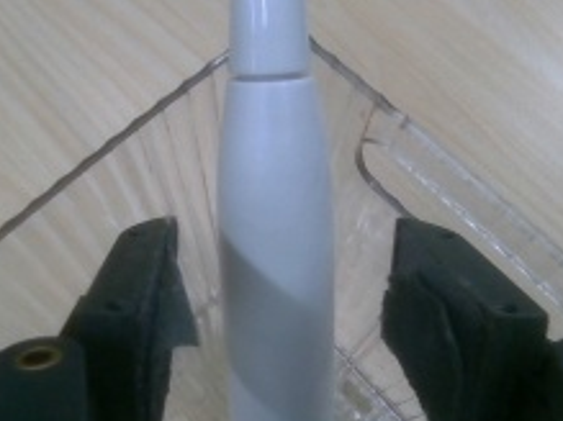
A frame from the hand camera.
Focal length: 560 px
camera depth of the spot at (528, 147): 24.7 cm
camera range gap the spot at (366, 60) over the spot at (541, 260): 4.0 cm
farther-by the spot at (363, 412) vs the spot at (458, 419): 11.4 cm
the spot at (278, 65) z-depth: 9.5 cm
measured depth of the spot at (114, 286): 7.7 cm
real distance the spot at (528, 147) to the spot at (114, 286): 21.6 cm
